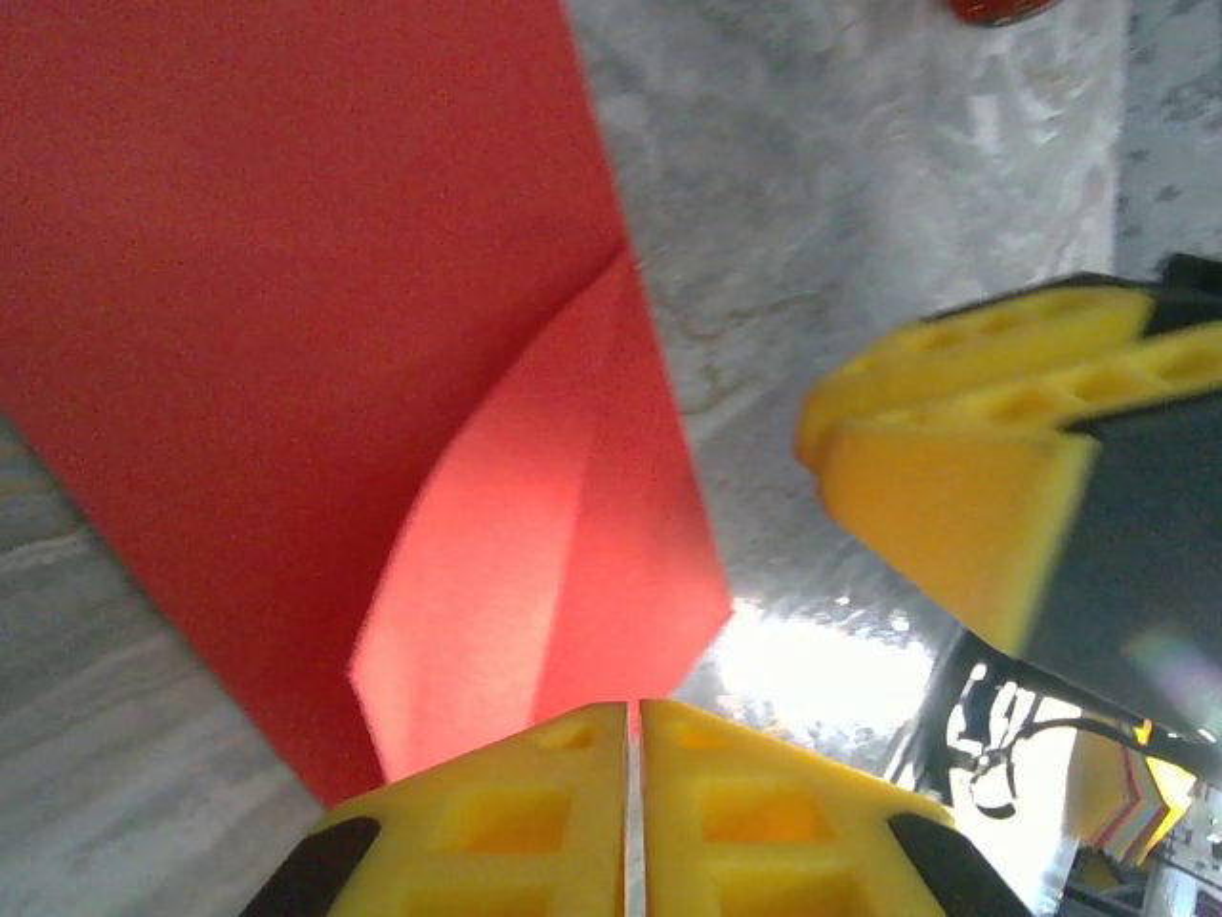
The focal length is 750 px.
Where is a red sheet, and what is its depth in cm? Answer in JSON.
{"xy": [316, 262], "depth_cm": 9.9}
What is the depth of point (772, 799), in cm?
7.1
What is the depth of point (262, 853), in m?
0.11
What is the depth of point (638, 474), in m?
0.15
